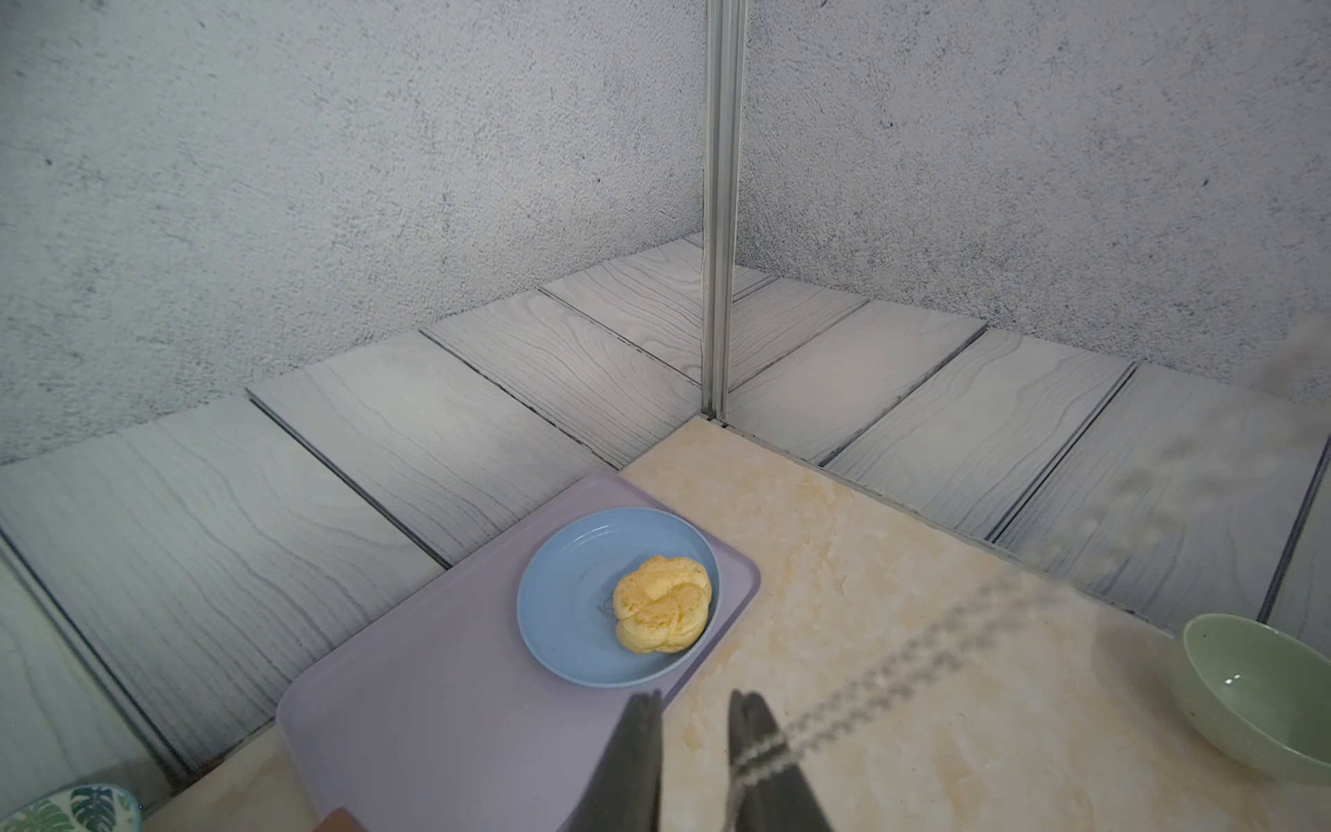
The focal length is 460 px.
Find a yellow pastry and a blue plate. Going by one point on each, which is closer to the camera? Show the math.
Yellow pastry: pixel (663, 596), depth ≈ 42.7 cm
Blue plate: pixel (603, 544), depth ≈ 50.6 cm
Comparison: 42.7 < 50.6
Answer: yellow pastry
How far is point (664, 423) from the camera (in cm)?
69.1
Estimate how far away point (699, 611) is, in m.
0.41
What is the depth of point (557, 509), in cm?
54.4
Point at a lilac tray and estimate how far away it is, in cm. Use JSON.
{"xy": [437, 735], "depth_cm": 36.9}
